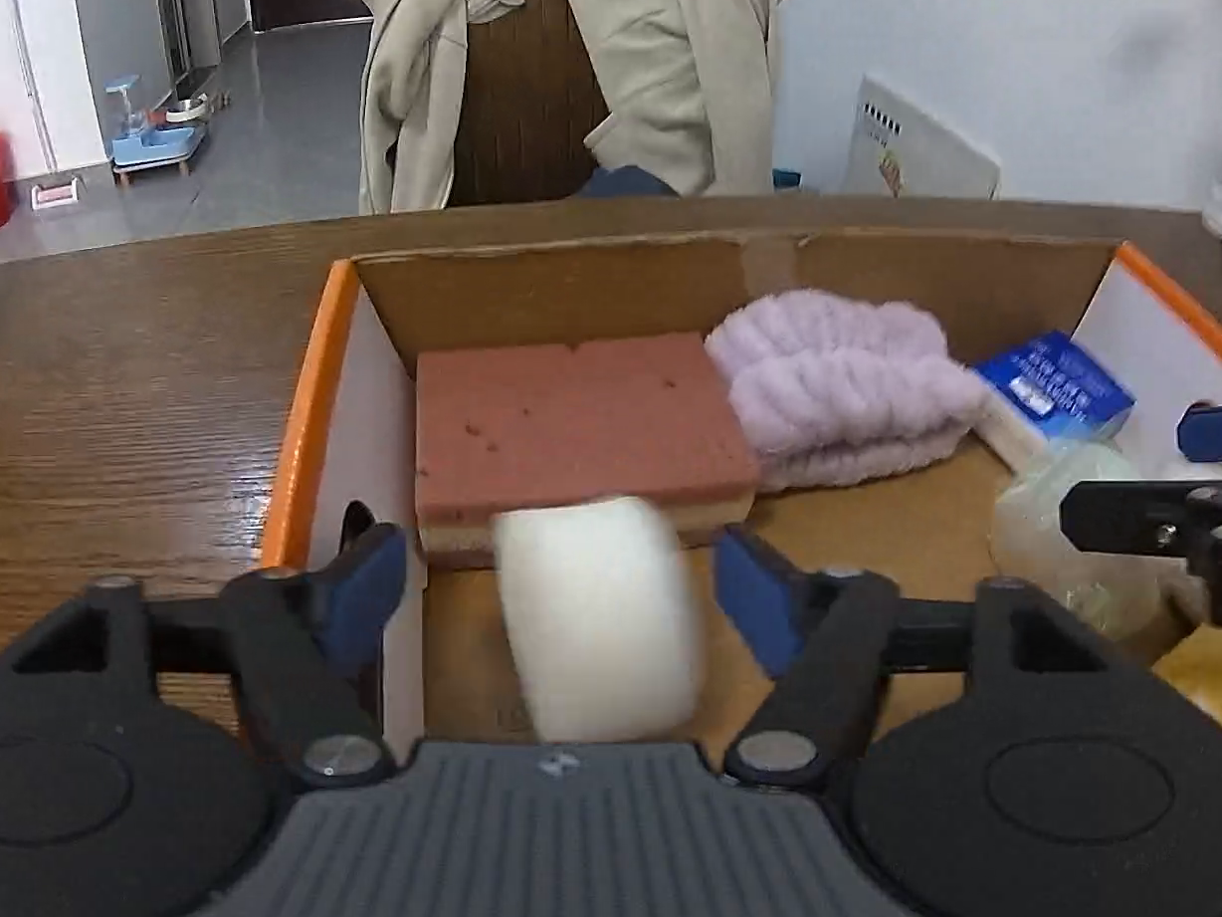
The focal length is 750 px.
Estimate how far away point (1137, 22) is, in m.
0.610
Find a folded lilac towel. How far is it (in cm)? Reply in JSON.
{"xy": [838, 391], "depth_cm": 22.3}
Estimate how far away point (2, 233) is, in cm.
197.3
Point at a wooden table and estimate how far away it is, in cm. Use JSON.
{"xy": [97, 368], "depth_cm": 28.8}
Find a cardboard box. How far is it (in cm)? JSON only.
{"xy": [765, 273], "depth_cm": 25.2}
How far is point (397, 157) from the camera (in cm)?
85.1
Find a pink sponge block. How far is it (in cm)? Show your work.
Location: (576, 433)
Edge pixels: (414, 460), (742, 434)
Apparent size = √((742 - 414)² + (460 - 434)²) = 329 px
Physical size ≈ 9.7 cm
Distance from the camera = focal length · physical size / apparent size = 750 · 9.7 / 329 = 22.1 cm
